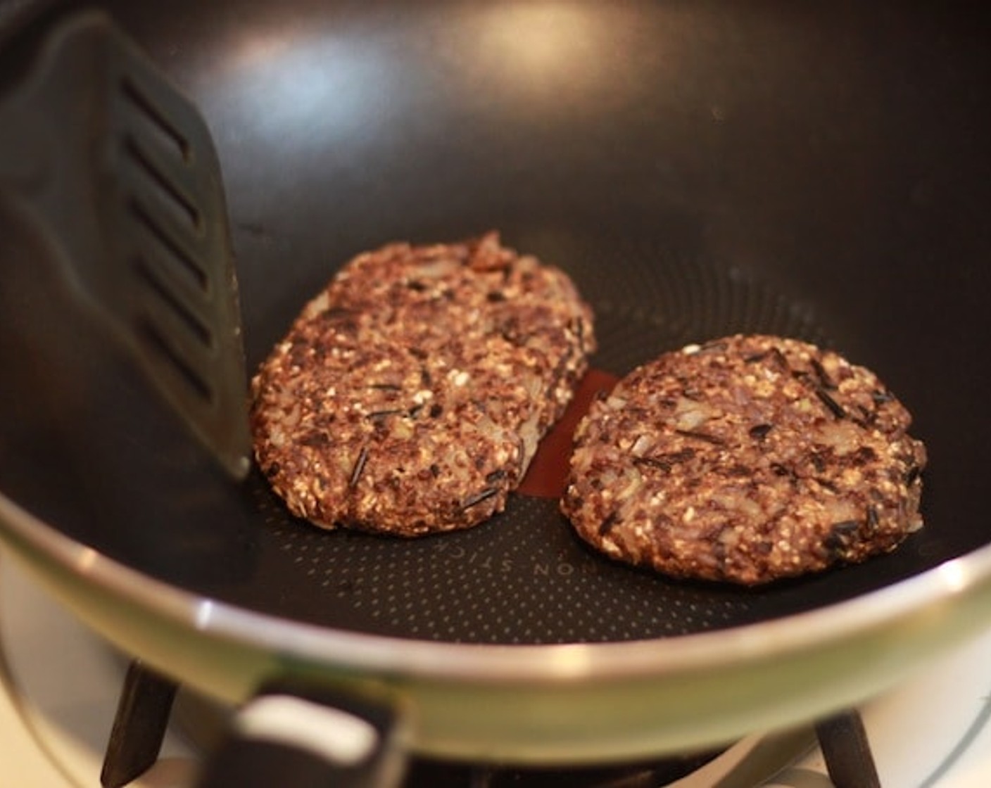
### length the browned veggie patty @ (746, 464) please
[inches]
It comes to about 4 in.

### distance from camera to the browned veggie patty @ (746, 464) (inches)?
Roughly 19 in from the viewpoint.

